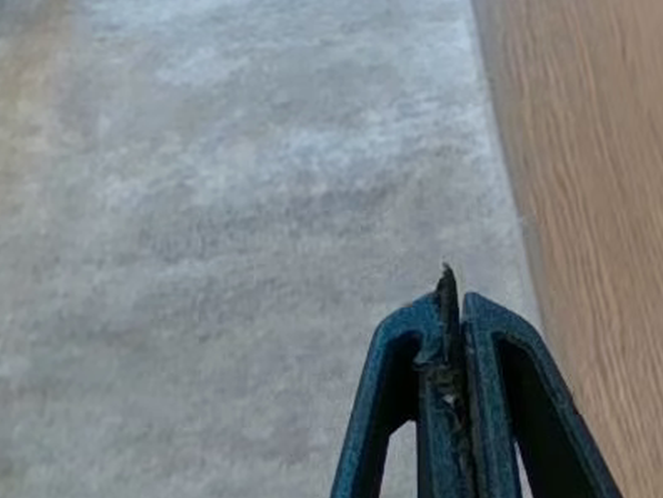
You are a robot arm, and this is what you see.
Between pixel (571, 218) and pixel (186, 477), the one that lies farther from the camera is pixel (571, 218).
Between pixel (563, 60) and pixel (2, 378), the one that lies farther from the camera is pixel (563, 60).
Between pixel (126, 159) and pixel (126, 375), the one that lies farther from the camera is pixel (126, 159).
